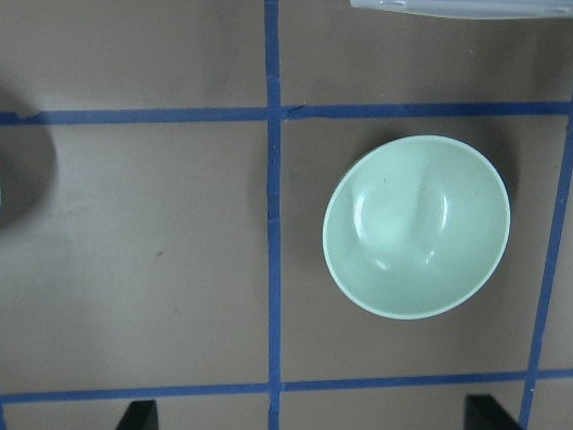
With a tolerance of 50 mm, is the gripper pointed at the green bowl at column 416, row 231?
no
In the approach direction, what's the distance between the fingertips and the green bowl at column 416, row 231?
Only counting the approach direction, the green bowl at column 416, row 231 is forward of the fingertip plane by 25.7 cm.
